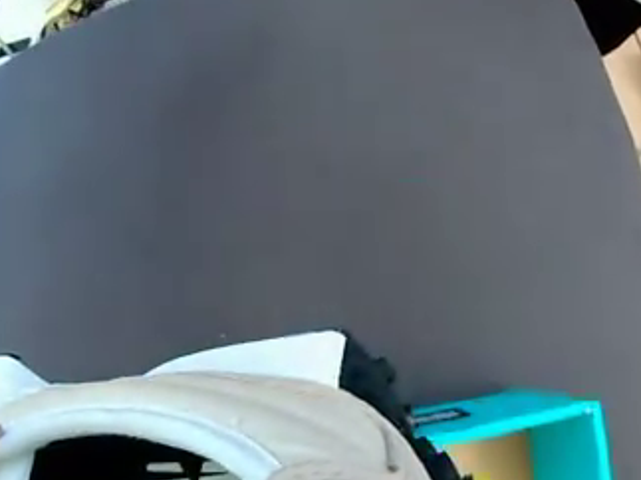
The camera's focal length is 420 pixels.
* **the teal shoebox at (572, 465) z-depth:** 9.9 in
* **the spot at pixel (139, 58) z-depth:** 20.5 in
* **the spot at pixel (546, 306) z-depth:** 15.0 in
